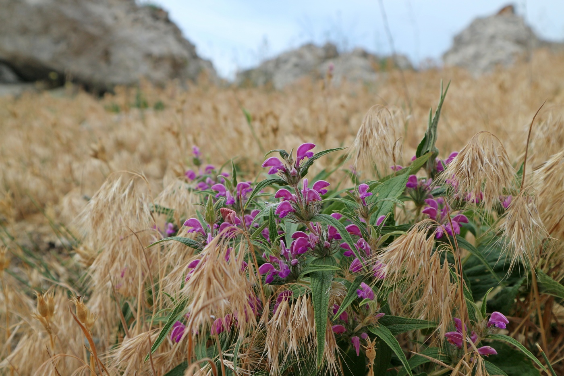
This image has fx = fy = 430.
Question: What distance separates pixel (519, 207) from the camera?
Answer: 341 mm.

Question: Tell me the distance from the camera to the grass seed head @ (480, 170).
Answer: 336 mm.

Question: what depth is the green leaf @ (321, 301) at
Answer: 309 mm.

Question: Find the distance between pixel (299, 201) and the camera.
Answer: 329 mm.

Question: How far into the scene is the dried stem @ (528, 142), counting from the camera?
Answer: 381 mm.

Question: Estimate the distance between the camera and pixel (512, 226).
Answer: 354 mm.

